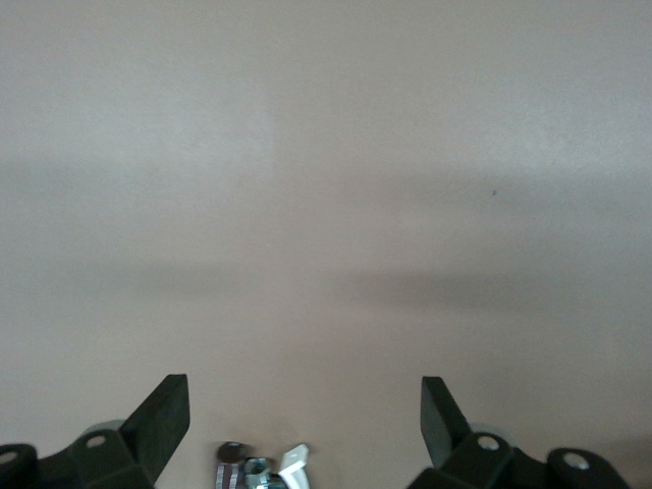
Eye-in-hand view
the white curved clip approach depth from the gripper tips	20.5 centimeters
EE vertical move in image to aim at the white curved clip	down
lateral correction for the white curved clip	left
